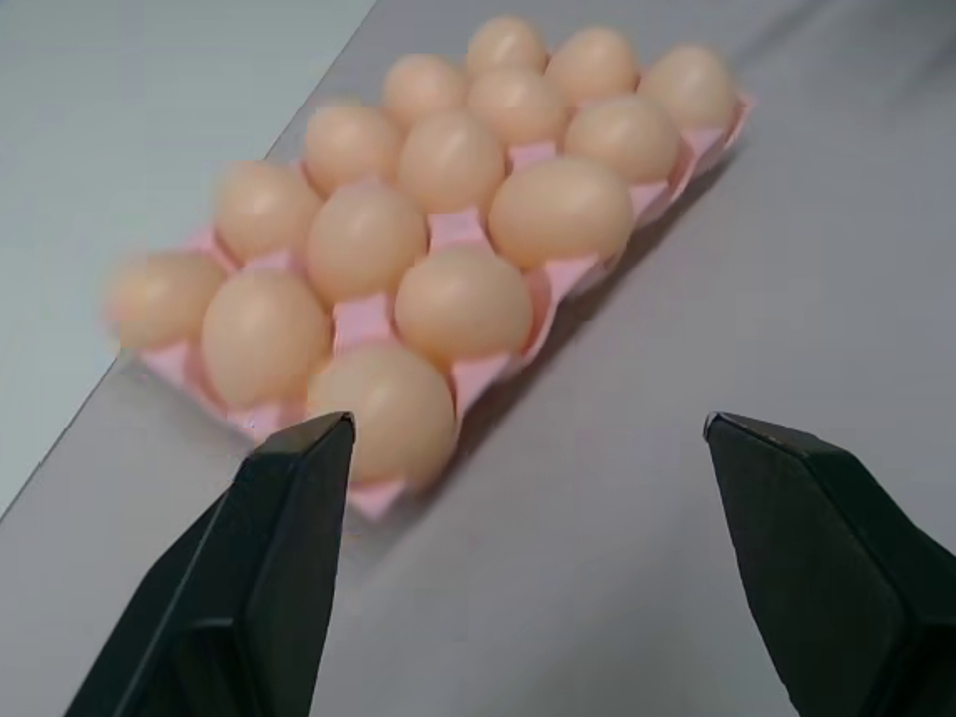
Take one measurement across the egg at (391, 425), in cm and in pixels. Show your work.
Actual span ≈ 4.1 cm
Edge pixels: (349, 348), (425, 486)
Apparent span = sqrt((425 - 349)^2 + (486 - 348)^2) = 158 px
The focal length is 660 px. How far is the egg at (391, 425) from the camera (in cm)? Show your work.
Distance = focal length * actual span / apparent span = 660 * 4.1 / 158 = 17.1 cm
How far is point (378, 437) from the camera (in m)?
0.160
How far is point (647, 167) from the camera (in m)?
0.216
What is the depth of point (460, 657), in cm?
15.9
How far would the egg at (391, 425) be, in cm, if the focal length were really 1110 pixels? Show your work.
Distance = focal length * actual span / apparent span = 1110 * 4.1 / 158 = 28.8 cm
